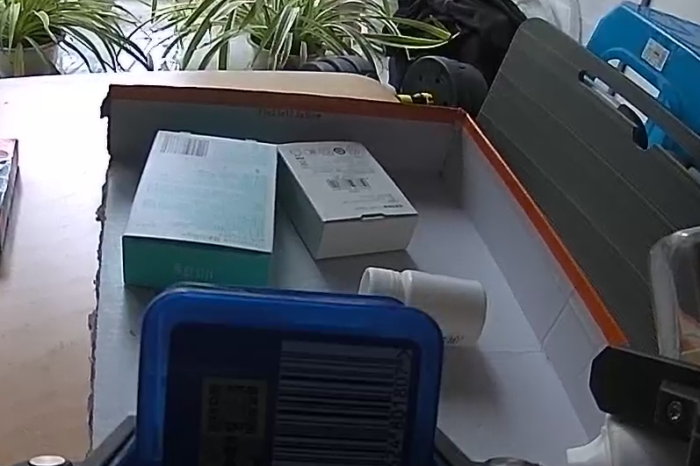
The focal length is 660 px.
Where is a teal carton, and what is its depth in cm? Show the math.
Location: (203, 219)
Edge pixels: (131, 208), (274, 221)
Size in pixels = sqrt((274 - 131)^2 + (221 - 208)^2) = 144 px
Physical size ≈ 6.9 cm
Distance = focal length * physical size / size in pixels = 660 * 6.9 / 144 = 31.6 cm
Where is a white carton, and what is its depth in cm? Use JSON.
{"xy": [348, 202], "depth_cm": 34.6}
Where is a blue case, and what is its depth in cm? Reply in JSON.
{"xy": [282, 448], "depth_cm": 11.6}
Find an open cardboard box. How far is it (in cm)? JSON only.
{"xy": [529, 215], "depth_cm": 34.2}
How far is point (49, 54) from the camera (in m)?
1.156
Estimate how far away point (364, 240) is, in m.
0.348
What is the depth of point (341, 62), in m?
1.091
